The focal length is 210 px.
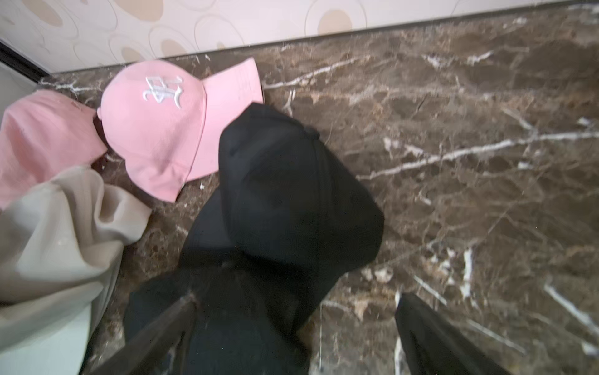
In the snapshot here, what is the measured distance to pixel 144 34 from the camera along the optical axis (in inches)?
16.64

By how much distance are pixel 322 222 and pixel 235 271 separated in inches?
3.31

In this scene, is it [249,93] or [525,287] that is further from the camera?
[249,93]

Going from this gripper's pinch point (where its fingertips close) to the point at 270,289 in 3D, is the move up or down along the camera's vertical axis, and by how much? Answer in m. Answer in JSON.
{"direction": "down", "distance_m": 0.020}

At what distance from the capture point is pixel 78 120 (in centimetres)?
33.6

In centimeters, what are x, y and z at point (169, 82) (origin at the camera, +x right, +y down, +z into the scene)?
(-16.1, -12.1, 26.1)

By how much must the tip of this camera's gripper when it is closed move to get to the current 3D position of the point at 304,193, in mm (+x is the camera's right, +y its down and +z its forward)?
(4, -46, 64)

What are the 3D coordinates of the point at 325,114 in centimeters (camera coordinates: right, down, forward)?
(3.6, -9.0, 28.1)

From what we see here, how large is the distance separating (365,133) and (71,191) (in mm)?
376

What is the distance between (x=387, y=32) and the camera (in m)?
0.305

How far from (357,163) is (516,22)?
26.2 cm

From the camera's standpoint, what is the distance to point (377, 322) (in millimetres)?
190

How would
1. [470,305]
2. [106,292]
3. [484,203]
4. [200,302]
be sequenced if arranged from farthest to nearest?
1. [106,292]
2. [484,203]
3. [470,305]
4. [200,302]

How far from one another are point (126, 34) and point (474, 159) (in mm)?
635

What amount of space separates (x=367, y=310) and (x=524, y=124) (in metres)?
0.240

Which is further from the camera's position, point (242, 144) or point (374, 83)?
point (374, 83)

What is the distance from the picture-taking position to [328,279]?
0.193 meters

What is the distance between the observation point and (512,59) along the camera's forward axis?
24.5 centimetres

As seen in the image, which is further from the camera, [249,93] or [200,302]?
[249,93]

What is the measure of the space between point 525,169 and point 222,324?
0.977ft

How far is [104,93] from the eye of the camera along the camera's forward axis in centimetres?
25.4

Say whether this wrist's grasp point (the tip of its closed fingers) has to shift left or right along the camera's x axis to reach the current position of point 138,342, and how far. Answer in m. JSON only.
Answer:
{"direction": "left", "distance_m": 0.051}

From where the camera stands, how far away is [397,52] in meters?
0.288

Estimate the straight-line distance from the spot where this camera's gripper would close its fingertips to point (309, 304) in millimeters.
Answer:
109

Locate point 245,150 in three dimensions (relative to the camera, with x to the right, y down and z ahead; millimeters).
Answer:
(-47, -29, 184)

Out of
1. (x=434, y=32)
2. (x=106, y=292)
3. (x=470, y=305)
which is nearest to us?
(x=470, y=305)

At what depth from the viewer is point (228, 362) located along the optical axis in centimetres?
13.8
